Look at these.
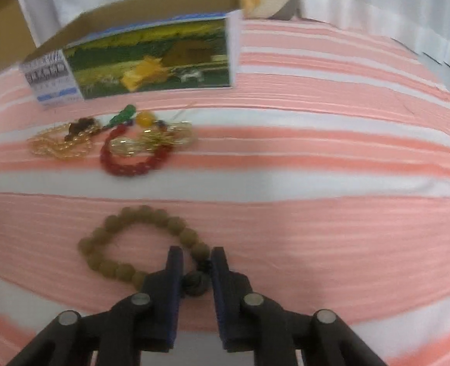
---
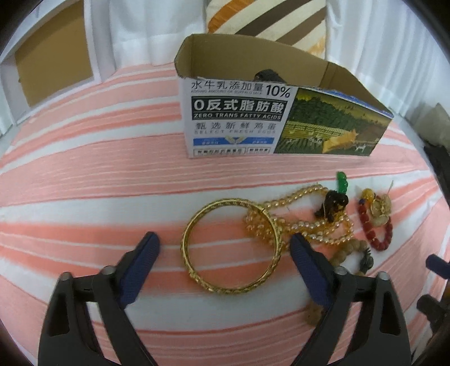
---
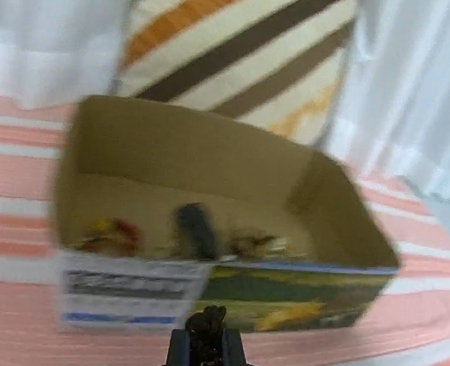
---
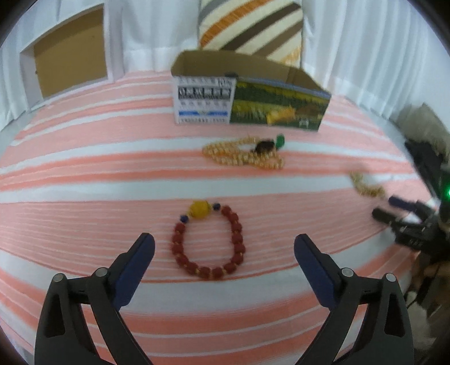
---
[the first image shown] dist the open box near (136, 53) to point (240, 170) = 16 cm.
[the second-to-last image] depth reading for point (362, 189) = 66 cm.
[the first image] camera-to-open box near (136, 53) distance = 21 cm.
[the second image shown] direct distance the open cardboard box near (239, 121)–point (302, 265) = 12 cm.
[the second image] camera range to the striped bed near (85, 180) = 14 cm.
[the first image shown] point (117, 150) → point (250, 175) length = 11 cm.
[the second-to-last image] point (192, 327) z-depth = 12 cm.
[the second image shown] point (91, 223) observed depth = 11 cm.
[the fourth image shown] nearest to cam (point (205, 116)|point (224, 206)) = Point (224, 206).
